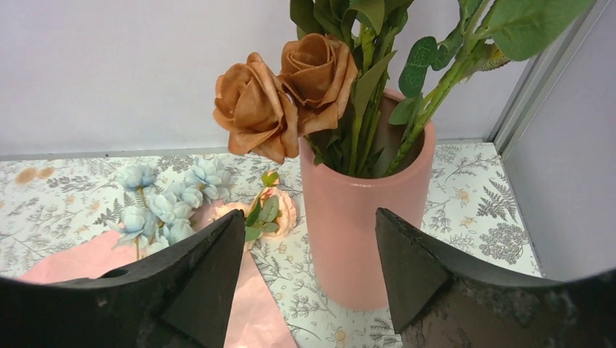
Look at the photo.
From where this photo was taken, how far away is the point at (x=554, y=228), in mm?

That's 406mm.

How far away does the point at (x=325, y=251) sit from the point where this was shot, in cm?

Somewhere near 28.1cm.

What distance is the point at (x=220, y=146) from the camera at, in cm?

58.8cm, roughly.

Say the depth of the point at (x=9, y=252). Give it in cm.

Approximately 50.8cm.

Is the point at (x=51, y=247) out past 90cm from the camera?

No.

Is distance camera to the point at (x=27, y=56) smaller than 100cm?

Yes.

